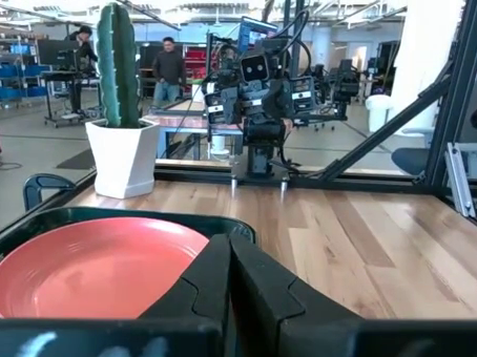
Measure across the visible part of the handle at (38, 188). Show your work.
Physical size ≈ 8.7 cm
Edges: (23, 196), (63, 177)
Size in the image = √((63 - 23)² + (196 - 177)²) = 44 px
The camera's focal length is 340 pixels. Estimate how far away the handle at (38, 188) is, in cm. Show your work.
Depth = focal length · physical size / size in the image = 340 · 8.7 / 44 = 67.2 cm
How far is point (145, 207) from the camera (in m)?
0.635
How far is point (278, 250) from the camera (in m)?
0.487
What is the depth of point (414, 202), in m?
0.662
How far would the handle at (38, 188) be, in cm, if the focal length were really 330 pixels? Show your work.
Depth = focal length · physical size / size in the image = 330 · 8.7 / 44 = 65.2 cm
